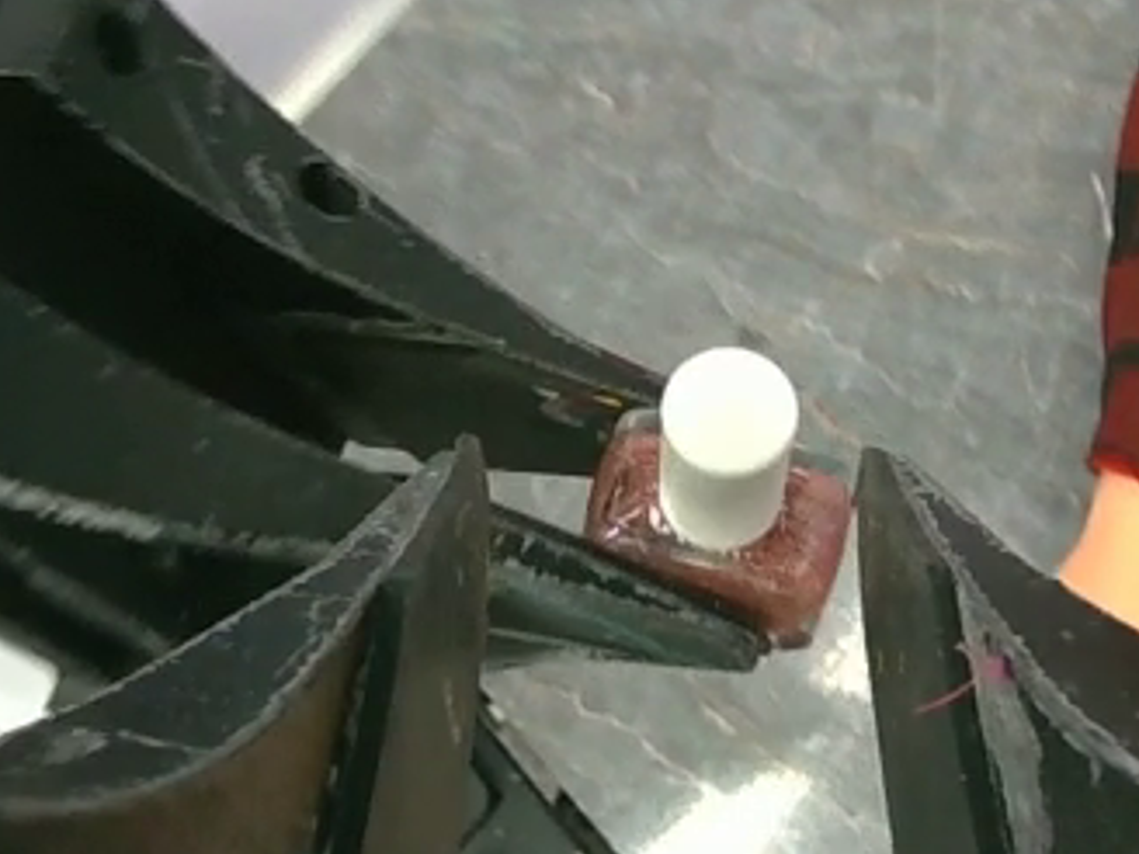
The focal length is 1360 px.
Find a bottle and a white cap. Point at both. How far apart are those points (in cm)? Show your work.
Bottle: at (710, 498), depth ≈ 16.1 cm
White cap: at (724, 407), depth ≈ 15.2 cm
Offset across the image ≈ 1.2 cm
Depth offset = 16.1 - 15.2 = 0.9 cm
Straight-line distance = √(offset across the image² + depth offset²) = √(1.2² + 0.9²) = 1.5 cm
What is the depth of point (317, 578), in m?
0.106
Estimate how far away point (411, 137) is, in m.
0.692
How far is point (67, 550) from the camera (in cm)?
16.3
